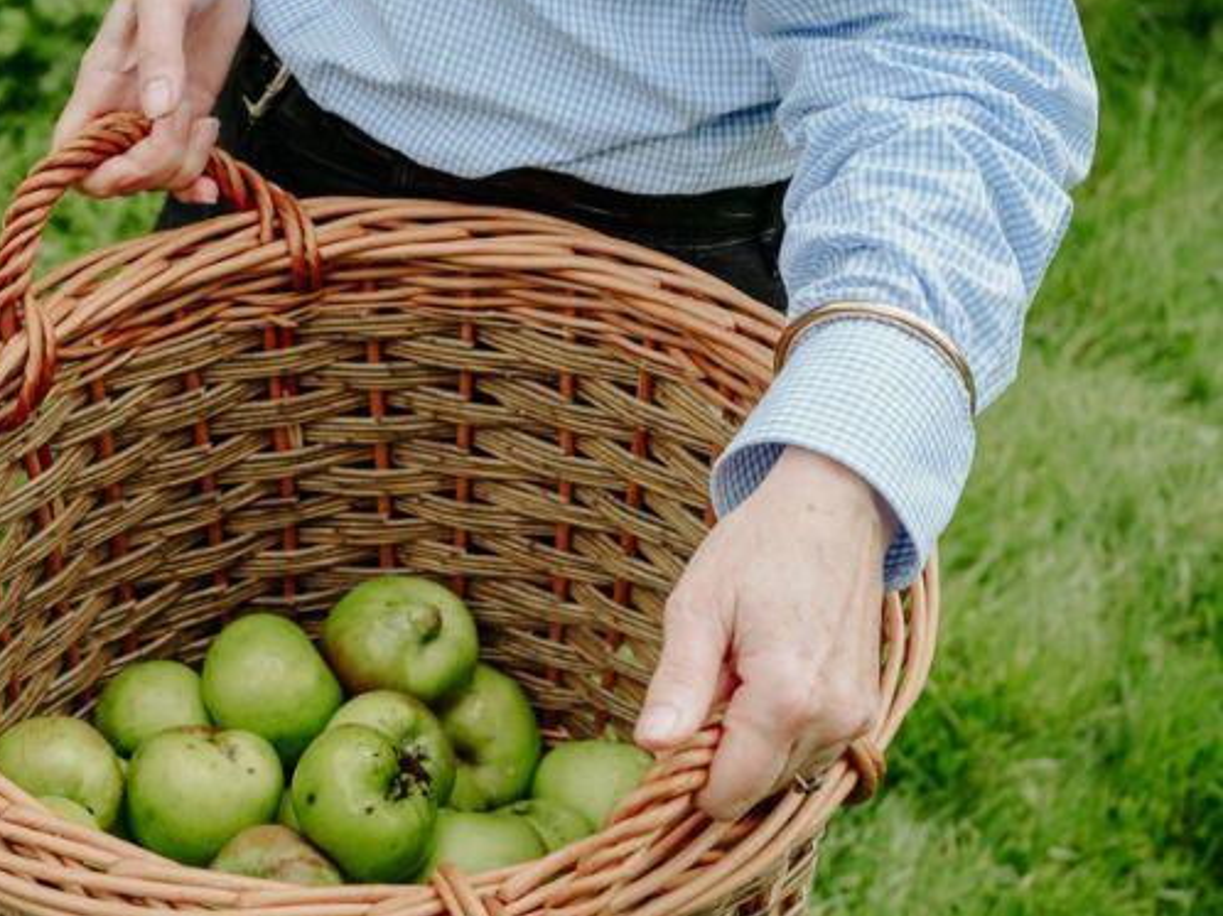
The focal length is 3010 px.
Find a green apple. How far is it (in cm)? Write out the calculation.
Position in the image: (364, 806)
Edges: (322, 735), (408, 877)
Size in pixels = sqrt((408 - 322)**2 + (877 - 735)**2) = 166 px
Physical size ~ 7.8 cm
Depth = focal length * physical size / size in pixels = 3010 * 7.8 / 166 = 141.4 cm
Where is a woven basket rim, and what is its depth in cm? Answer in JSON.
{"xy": [254, 909], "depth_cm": 119.5}
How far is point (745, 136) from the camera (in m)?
1.433
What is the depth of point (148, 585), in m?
1.611
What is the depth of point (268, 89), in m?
1.586
